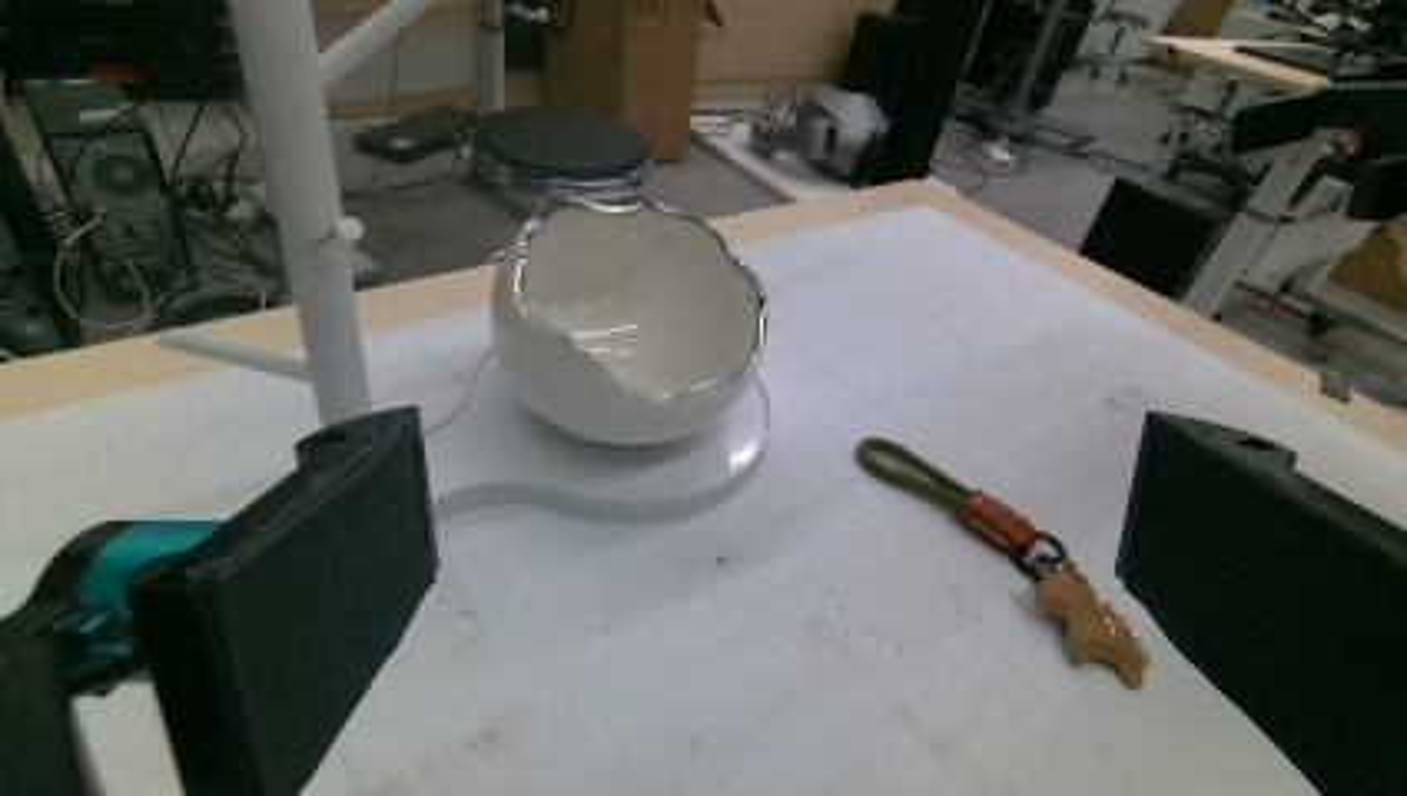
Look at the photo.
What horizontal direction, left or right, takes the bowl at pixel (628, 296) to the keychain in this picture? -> Right.
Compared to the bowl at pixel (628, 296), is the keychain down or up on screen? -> Down.
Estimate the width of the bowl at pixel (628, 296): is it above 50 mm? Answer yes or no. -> Yes.
